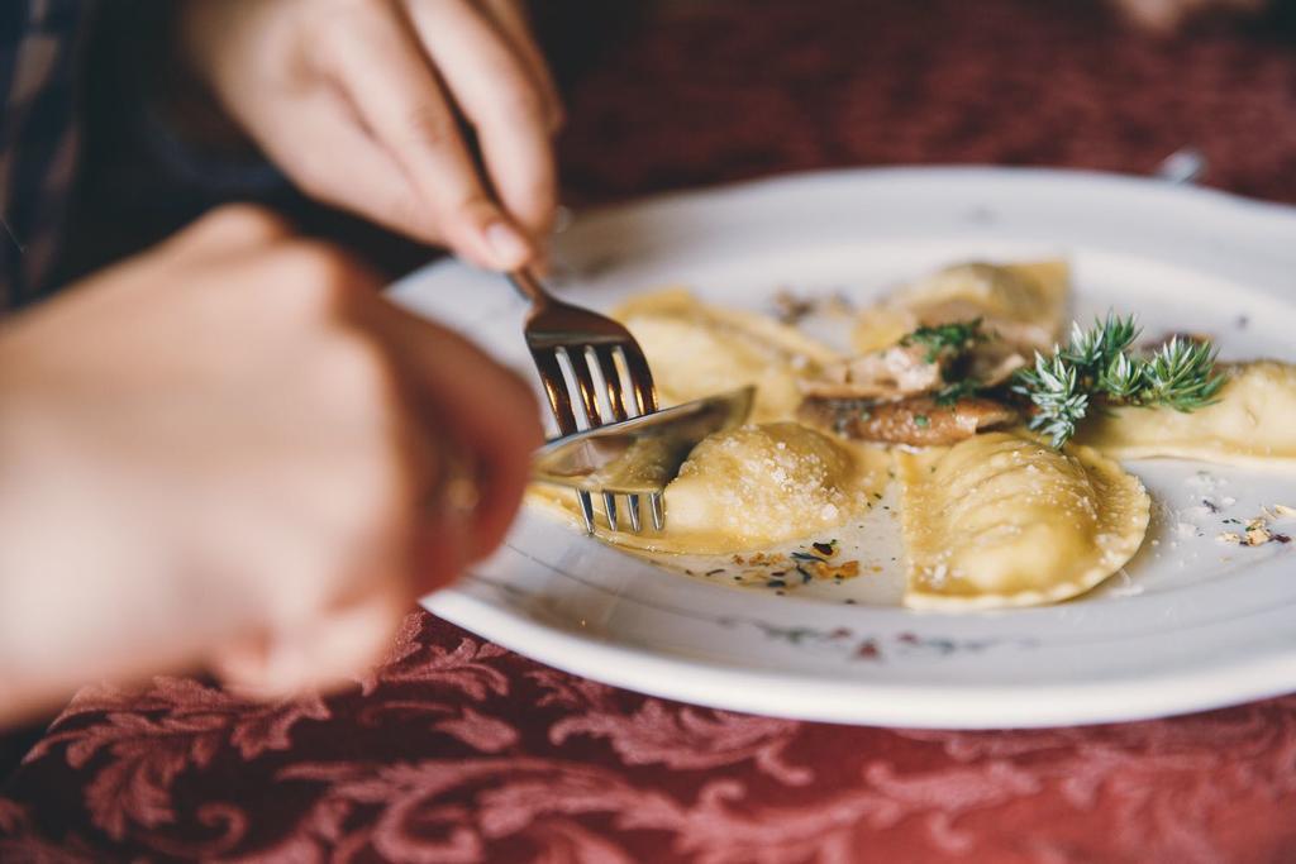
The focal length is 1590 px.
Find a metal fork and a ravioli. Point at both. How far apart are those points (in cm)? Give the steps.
Metal fork: at (589, 363), depth ≈ 38.4 cm
Ravioli: at (756, 490), depth ≈ 35.6 cm
Difference in the image plane ≈ 4.9 cm
Depth difference = 38.4 − 35.6 = 2.8 cm
Straight-line distance = √(difference in the image plane² + depth difference²) = √(4.9² + 2.8²) = 5.6 cm
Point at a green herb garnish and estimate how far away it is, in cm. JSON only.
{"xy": [1114, 376], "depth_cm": 36.3}
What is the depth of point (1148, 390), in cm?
36.3
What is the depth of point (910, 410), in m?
0.384
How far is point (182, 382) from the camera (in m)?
0.229
